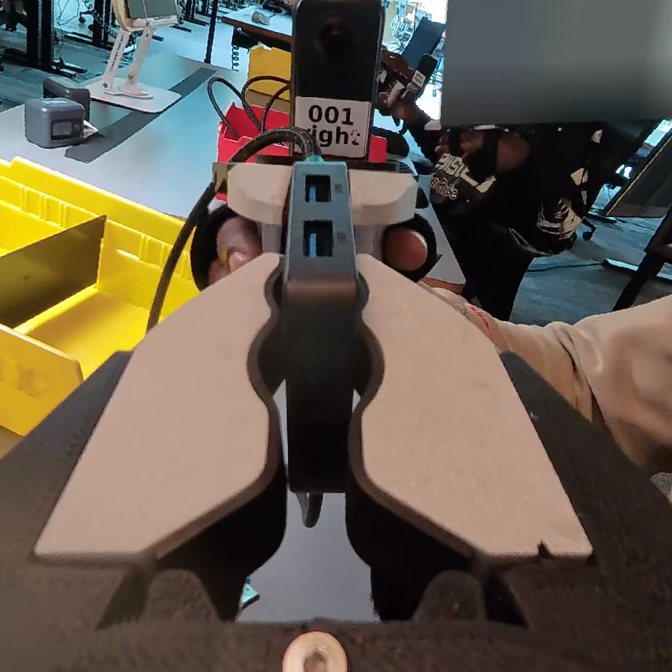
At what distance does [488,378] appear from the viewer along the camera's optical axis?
0.299ft

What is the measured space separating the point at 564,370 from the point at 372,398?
393mm

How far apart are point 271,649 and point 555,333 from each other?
1.494ft

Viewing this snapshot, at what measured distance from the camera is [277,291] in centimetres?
11.5

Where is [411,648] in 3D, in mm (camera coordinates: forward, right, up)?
(54, 7, -29)

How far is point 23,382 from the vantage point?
34.0 centimetres

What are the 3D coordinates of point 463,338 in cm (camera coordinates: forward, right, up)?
(9.9, 2.3, 0.0)

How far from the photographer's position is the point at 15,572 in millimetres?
62

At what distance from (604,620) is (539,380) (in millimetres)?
38

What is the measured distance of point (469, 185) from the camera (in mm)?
996

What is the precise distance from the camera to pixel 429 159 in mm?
1150

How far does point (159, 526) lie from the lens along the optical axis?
0.067 m

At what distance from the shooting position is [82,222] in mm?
512

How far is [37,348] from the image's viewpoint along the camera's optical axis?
0.313m

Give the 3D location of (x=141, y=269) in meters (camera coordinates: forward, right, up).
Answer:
(0.515, -0.190, 0.067)
